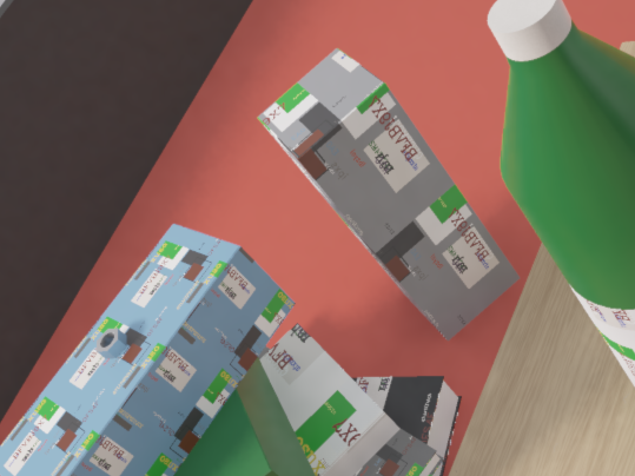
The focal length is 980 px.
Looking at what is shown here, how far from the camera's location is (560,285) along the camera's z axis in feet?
2.315

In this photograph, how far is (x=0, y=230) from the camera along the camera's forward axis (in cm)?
98.2

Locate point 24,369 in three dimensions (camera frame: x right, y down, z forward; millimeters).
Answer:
(-299, 134, 1001)

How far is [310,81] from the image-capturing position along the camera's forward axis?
0.651 m

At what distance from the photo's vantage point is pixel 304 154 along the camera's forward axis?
60.4 centimetres

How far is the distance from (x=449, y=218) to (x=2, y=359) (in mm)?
526

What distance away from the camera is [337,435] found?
0.647 m

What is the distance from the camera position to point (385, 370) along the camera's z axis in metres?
0.747

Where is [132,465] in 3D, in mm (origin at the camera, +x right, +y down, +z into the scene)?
(-107, 132, 571)

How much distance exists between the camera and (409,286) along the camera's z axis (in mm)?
690

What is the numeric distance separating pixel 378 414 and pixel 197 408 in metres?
0.122

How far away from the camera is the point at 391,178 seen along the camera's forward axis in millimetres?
640

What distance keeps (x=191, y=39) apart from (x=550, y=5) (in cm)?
84.0

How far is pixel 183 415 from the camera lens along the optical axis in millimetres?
588

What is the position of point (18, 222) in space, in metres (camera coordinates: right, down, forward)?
(-0.304, -0.016, 0.997)

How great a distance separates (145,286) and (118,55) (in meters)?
0.544
